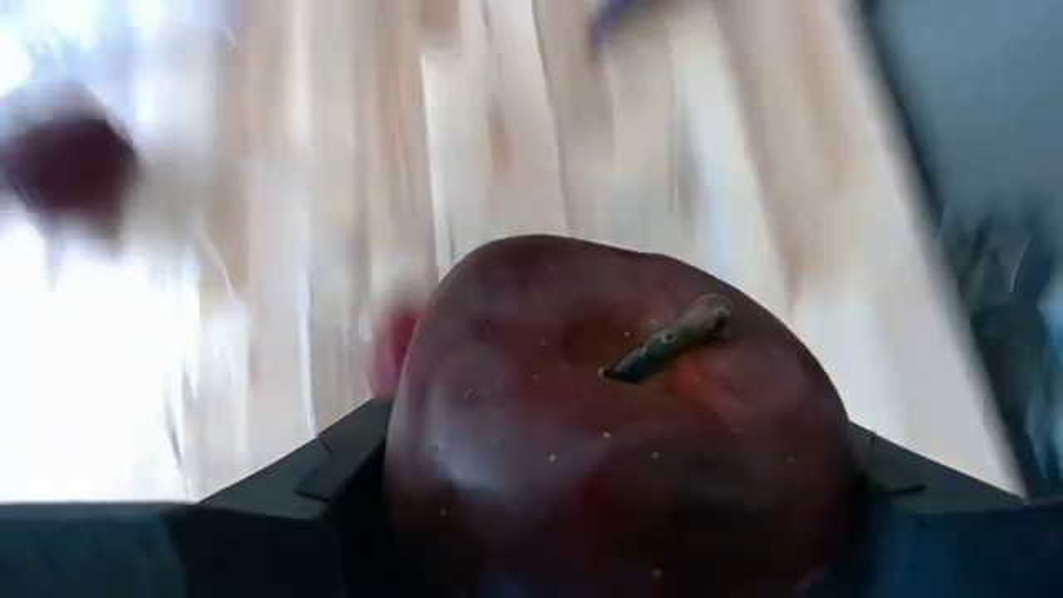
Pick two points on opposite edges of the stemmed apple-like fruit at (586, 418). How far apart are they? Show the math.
True size: about 6.0 cm
Edges: (394, 407), (851, 435)
Apparent size = sqrt((851 - 394)^2 + (435 - 407)^2) = 458 px
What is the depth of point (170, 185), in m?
0.391
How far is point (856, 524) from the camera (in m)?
0.065
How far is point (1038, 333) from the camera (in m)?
0.322
